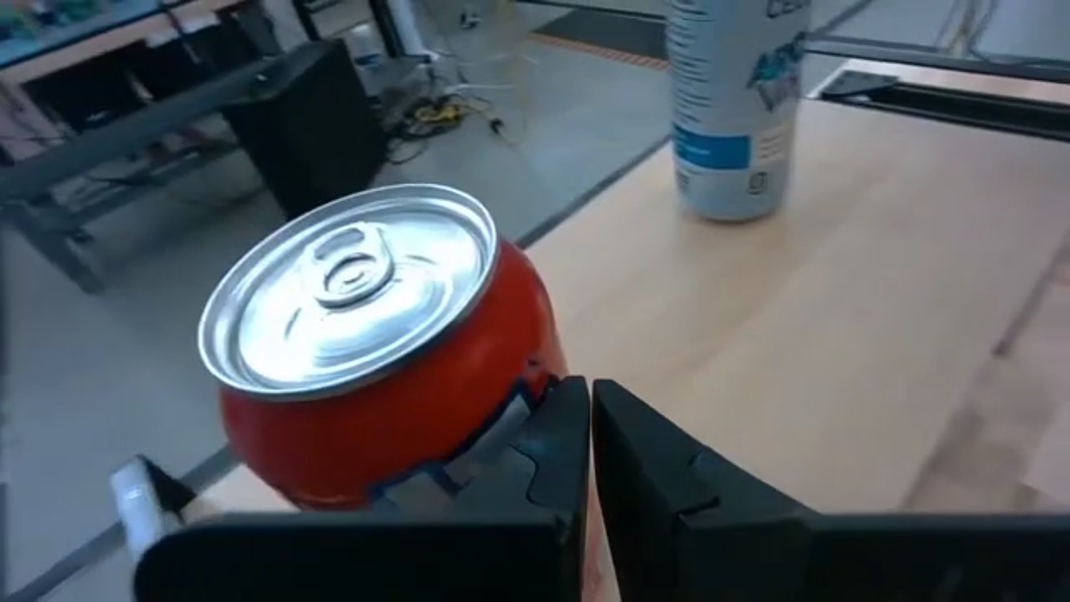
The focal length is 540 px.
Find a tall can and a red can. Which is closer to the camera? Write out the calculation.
Tall can: pixel (733, 39), depth ≈ 20.9 cm
Red can: pixel (380, 348), depth ≈ 9.6 cm
Depths: 9.6 < 20.9
Closer to the camera: red can
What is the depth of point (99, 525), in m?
1.437
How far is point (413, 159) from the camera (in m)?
2.565
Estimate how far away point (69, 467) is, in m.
1.609
